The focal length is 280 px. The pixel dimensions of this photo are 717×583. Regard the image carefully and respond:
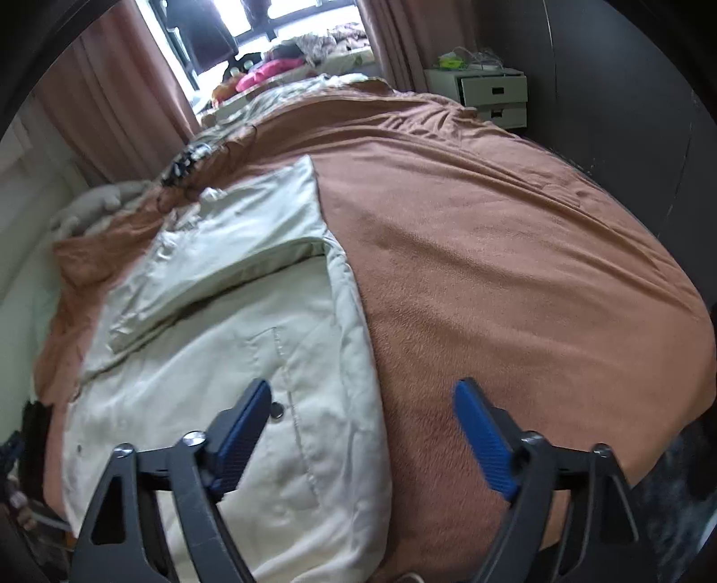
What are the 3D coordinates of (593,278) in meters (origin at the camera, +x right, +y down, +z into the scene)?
(0.222, -0.029, 0.195)

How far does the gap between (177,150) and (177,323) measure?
1.52 meters

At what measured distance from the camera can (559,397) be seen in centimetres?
15.8

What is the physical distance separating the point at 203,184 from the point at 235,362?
2.242 feet

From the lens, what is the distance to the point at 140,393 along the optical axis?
247 mm

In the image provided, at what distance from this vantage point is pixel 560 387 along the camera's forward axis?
0.16 meters

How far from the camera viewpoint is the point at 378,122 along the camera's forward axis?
53.5 centimetres

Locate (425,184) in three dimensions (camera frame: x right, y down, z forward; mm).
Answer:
(86, -167, 338)

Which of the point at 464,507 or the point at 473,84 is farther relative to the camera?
the point at 473,84

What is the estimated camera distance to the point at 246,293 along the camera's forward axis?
0.31m

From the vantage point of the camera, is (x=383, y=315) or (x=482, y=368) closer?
(x=482, y=368)

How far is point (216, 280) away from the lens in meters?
0.31

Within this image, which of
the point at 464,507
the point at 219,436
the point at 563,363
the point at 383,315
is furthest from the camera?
the point at 383,315

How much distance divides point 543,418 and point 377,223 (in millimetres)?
260

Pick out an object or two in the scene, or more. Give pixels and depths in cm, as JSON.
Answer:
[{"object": "bedspread", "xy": [516, 269], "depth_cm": 22.4}, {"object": "jacket", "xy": [224, 359], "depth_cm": 25.1}]

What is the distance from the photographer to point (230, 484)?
6.2 centimetres

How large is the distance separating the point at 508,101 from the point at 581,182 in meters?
1.17

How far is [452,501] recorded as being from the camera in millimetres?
141
